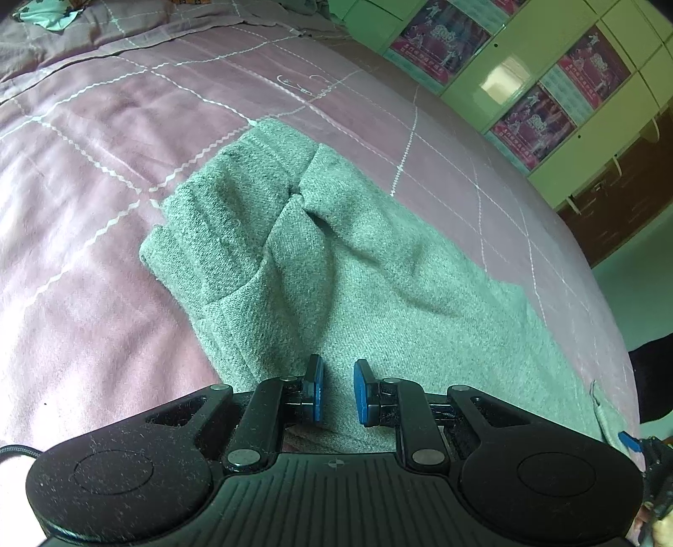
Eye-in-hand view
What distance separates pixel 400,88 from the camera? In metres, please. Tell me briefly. Roughly 0.639 m from the viewpoint.
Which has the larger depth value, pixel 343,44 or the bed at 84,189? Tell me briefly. Pixel 343,44 is further.
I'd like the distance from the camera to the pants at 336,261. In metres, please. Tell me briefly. It's roughly 0.174 m from the lens.
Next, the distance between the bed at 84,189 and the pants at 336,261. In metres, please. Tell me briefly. It comes to 0.154 m.
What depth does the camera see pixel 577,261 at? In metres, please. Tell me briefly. Around 0.803 m.
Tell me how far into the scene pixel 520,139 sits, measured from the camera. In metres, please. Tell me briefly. It's about 1.514 m away.
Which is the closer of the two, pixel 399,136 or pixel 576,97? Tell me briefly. The nearer one is pixel 399,136.
